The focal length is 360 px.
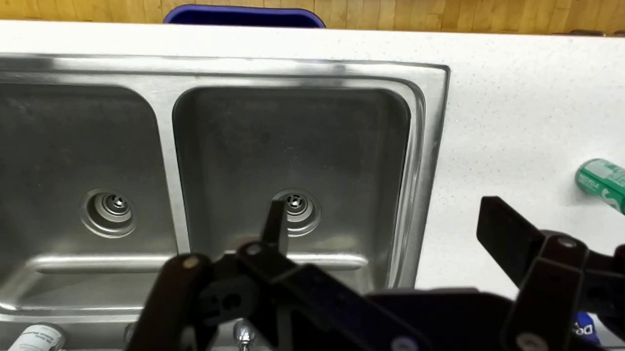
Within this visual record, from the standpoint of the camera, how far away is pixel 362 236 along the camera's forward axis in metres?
0.76

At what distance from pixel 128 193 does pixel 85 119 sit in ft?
0.51

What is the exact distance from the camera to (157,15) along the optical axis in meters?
1.28

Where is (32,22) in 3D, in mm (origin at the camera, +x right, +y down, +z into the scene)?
(-372, -204, 472)

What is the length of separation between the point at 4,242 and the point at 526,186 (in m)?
0.97

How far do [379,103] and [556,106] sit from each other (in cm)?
26.8

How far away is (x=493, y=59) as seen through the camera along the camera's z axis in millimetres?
510

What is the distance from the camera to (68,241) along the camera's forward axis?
2.441 feet

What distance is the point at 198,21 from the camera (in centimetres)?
82.1

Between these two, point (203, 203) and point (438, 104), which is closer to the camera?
point (438, 104)

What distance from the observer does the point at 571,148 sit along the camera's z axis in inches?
22.60

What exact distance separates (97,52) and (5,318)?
56.5 centimetres

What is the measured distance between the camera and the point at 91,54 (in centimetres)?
48.6

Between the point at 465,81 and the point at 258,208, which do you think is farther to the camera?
the point at 258,208

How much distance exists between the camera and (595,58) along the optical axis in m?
0.52

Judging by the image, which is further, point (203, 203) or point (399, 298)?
point (203, 203)

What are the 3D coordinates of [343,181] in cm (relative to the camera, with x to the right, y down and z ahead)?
(5.7, 0.9, 71.2)
